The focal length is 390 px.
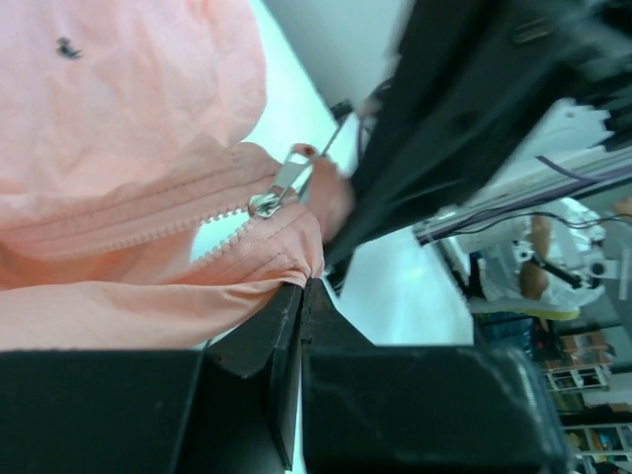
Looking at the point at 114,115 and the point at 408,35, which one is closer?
the point at 408,35

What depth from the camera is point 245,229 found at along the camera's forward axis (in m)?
0.15

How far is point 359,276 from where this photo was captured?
577 mm

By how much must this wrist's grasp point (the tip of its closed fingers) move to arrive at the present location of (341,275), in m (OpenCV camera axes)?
(0.037, 0.029, 0.386)

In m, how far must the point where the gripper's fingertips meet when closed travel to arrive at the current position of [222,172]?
0.06

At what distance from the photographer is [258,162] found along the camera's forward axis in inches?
6.01

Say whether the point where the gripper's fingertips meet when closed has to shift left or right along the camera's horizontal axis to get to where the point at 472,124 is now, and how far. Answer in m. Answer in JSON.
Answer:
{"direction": "right", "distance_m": 0.063}

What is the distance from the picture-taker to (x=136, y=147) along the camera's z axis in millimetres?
309

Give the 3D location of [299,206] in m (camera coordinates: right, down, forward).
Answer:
(-0.008, -0.014, 0.154)

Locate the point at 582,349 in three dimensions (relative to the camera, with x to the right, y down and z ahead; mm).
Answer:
(2606, 1057, 3773)

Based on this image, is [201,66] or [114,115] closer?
[114,115]

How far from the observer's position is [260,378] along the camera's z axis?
53 millimetres

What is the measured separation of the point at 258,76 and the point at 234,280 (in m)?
0.34

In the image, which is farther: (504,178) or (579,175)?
(504,178)

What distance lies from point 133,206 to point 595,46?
18.4cm

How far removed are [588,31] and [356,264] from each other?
0.47 m

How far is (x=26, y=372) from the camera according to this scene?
0.03 m

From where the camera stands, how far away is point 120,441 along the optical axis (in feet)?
0.10

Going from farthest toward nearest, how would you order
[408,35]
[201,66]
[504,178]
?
[504,178], [201,66], [408,35]

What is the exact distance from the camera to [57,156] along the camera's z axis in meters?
0.25

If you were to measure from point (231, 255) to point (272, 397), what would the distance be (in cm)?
9.2

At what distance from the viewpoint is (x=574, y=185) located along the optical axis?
0.66m

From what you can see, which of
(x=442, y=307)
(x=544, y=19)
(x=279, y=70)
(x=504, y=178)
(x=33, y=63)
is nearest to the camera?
(x=544, y=19)

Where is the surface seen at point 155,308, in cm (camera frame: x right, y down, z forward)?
(-6.8, 2.7, 15.9)

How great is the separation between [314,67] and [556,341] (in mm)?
4009

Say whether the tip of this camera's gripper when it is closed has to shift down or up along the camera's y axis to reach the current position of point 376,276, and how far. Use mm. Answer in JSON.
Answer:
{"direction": "down", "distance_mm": 38}

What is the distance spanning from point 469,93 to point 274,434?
0.13 meters
